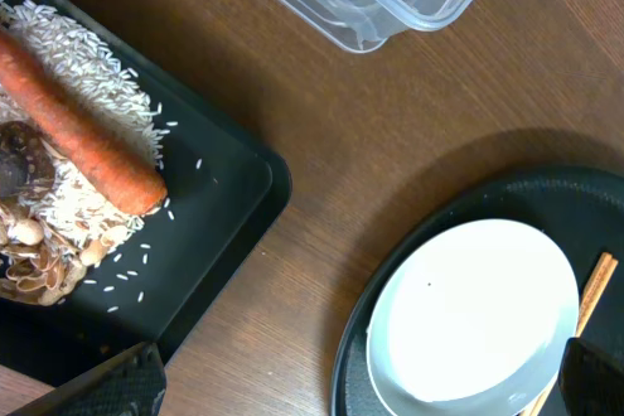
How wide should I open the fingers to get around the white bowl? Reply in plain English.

Side to side, the width of the white bowl is about 19.0 centimeters.

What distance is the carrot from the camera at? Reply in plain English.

The distance from the camera to the carrot is 22.5 centimeters.

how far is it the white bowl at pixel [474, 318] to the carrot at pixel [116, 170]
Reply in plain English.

Between the white bowl at pixel [474, 318] and the carrot at pixel [116, 170], the distance is 28.0 centimeters.

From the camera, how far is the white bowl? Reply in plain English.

The estimated depth of the white bowl from the camera is 34.3 centimeters.

